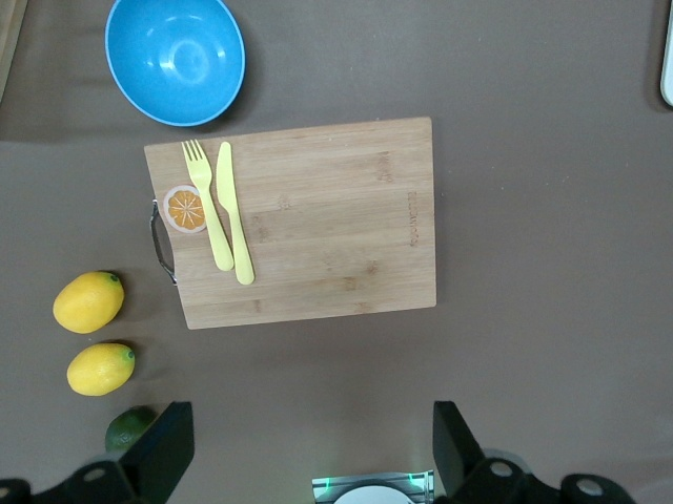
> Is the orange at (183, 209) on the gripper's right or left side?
left
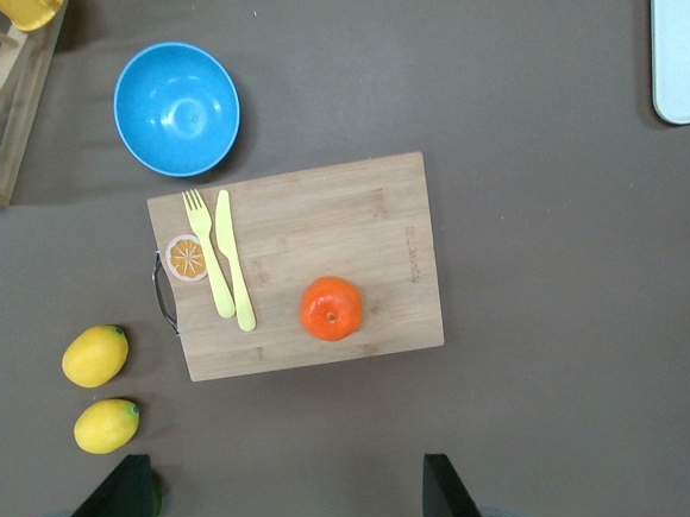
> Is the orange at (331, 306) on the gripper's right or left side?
right
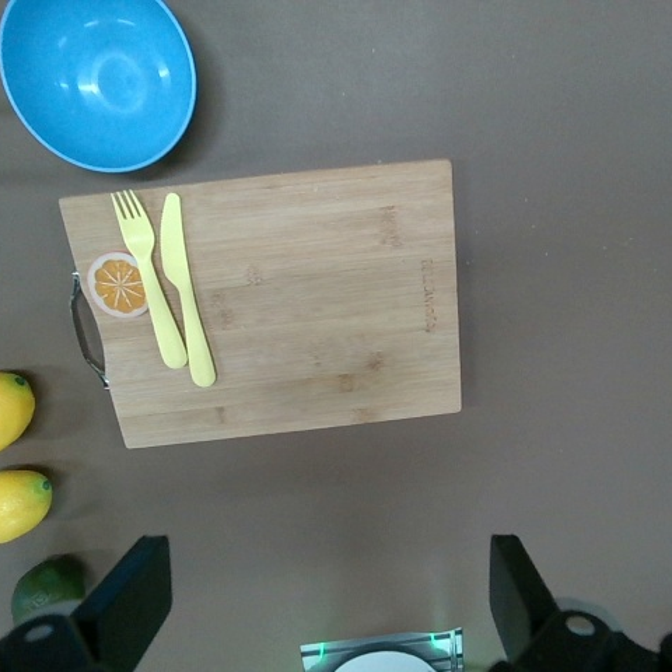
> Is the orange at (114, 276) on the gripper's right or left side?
left
